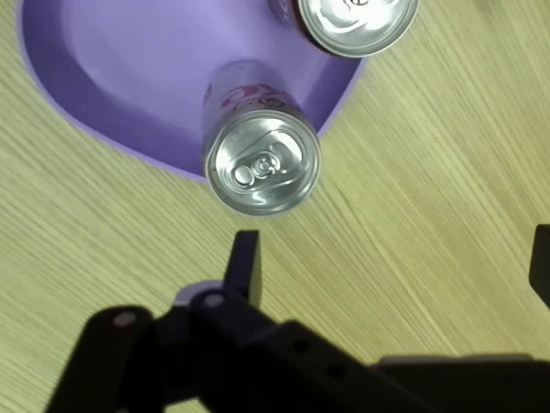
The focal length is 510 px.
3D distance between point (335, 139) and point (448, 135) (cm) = 8.3
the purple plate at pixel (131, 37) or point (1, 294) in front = purple plate at pixel (131, 37)
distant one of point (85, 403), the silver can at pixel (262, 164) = silver can at pixel (262, 164)
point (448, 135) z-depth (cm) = 35.7
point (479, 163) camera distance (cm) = 37.0
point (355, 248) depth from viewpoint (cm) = 39.1
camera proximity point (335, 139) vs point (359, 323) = point (335, 139)
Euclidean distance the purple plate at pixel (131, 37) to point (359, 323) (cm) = 28.1
